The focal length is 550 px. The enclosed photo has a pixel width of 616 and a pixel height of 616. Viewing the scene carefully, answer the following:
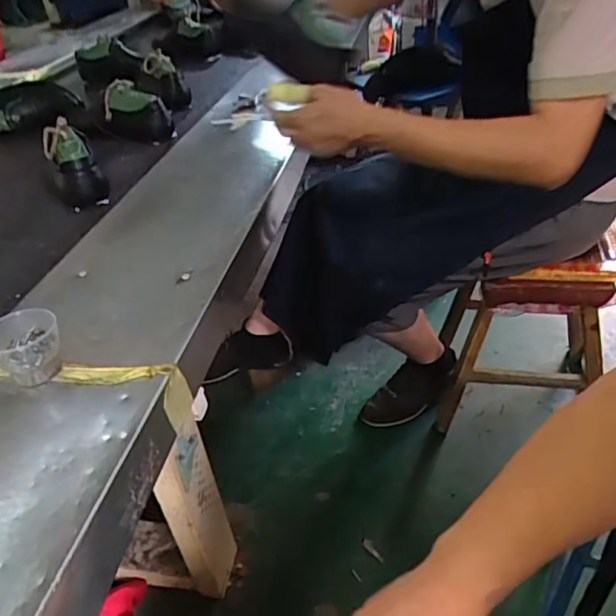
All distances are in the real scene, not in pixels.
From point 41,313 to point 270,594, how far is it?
29.84 inches

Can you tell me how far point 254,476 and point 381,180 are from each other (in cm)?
72.1

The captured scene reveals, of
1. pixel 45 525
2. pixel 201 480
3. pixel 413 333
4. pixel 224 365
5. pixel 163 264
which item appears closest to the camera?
pixel 45 525

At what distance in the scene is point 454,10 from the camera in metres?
0.969

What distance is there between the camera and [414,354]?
4.076ft

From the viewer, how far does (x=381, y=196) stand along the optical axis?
3.347 feet

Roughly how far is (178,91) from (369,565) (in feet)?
3.548

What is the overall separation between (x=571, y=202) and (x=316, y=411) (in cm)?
76.0

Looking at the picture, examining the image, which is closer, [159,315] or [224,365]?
[159,315]

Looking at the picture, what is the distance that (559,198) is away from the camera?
89.8cm

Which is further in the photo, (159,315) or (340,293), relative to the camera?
(340,293)

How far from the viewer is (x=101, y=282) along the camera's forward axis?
0.640 metres

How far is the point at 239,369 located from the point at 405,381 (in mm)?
408

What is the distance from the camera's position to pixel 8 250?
31.53 inches

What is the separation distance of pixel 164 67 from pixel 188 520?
36.95 inches

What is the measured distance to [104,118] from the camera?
1140 mm

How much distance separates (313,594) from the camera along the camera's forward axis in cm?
103.3

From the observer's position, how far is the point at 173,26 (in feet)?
5.755

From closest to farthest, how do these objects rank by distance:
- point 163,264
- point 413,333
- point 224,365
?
point 163,264 < point 413,333 < point 224,365

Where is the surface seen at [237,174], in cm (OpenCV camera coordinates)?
(-11.1, -21.1, 87.6)

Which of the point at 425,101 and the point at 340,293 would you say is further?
the point at 425,101

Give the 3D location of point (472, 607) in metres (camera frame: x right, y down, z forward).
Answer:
(0.108, 0.197, 0.366)

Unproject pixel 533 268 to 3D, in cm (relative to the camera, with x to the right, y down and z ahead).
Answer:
(39.8, -6.9, 98.3)
